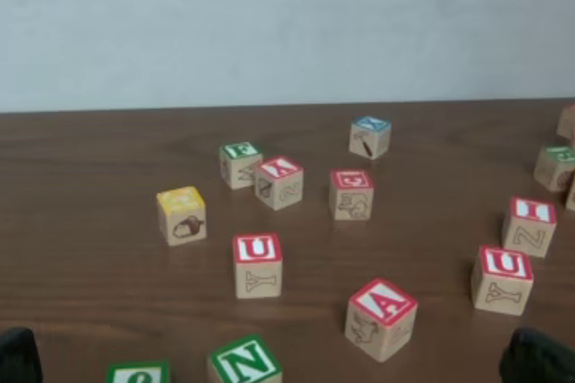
[request] Report the depth value at the yellow-faced cube at column 179, row 203. Measure in centimetres. A rough figure will do. Just the number.
[reply] 39
[request] Is the yellow-faced cube at column 179, row 203 more than 7cm wide, edge to edge?
[reply] No.
[request] The green-edged block at column 141, row 379 from the yellow-faced cube at column 179, row 203, distance (centimetres)? A rough figure will do. Just the number.
[reply] 16
